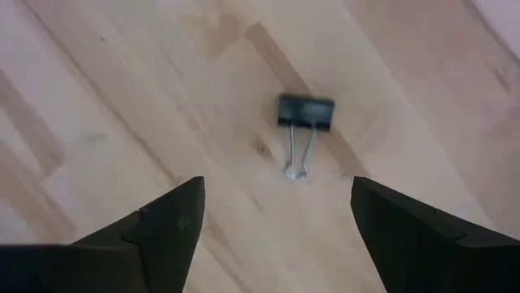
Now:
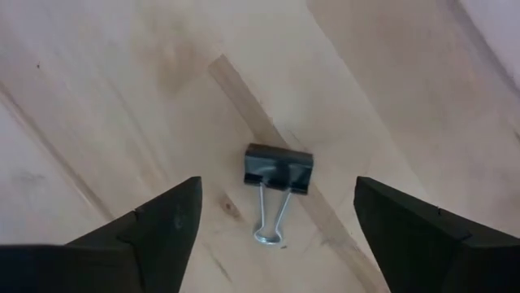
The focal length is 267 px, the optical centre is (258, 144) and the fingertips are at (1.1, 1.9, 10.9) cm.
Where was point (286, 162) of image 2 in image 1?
[311, 107]
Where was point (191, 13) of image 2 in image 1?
out of view
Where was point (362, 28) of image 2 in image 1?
out of view
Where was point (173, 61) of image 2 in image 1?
[216, 27]
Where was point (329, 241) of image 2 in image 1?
[349, 173]
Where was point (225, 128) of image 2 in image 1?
[259, 82]
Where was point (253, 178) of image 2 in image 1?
[285, 122]
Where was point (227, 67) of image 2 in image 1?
[261, 31]
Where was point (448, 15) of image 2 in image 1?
out of view
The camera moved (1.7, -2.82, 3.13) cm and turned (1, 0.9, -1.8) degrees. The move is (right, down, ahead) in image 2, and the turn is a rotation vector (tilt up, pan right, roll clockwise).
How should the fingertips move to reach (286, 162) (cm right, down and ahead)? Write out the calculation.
Match in image 1: (311, 107)
Lens distortion: small
Corrected for the turn = (311, 107) rotated by (-1, -0.9, 1.8) degrees = (308, 113)
Disparity in y = 113 − 162 = -49 px
Pixels from centre = 113 − 144 = -31 px
Depth = (focal length × move down − pixels from centre × move ahead) ÷ disparity = (267 × (-2.82) − (-31) × 3.13) ÷ (-49) = (-752.94 − (-97.03)) ÷ (-49) = -655.91 ÷ (-49) = 13.4 cm
Right of the camera = (x − centre x) × depth ÷ focal length = (286 − 258) × 13.4 ÷ 267 = 1.4 cm
Down from the camera = (y − centre y) × depth ÷ focal length = (162 − 144) × 13.4 ÷ 267 = 0.9 cm
From the fingertips = (right, down, depth) − fingertips = (1.4, 0.9, 13.4) − (1.1, 1.9, 10.9) = (0.3, -1.0, 2.5) cm
If I closed now, would that point be between the fingertips? no
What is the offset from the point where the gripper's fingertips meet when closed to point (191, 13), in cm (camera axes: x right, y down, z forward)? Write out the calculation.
Match in image 1: out of view, so can't triangulate
Depth ≈ 13.0 cm
Right of the camera = (x − centre x) × depth ÷ focal length = (191 − 258) × 13.0 ÷ 267 = -3.3 cm
Down from the camera = (y − centre y) × depth ÷ focal length = (13 − 144) × 13.0 ÷ 267 = -6.4 cm
From the fingertips = (right, down, depth) − fingertips = (-3.3, -6.4, 13.0) − (1.1, 1.9, 10.9) = (-4.4, -8.3, 2.1) cm
If I closed now, would that point be between the fingertips? no
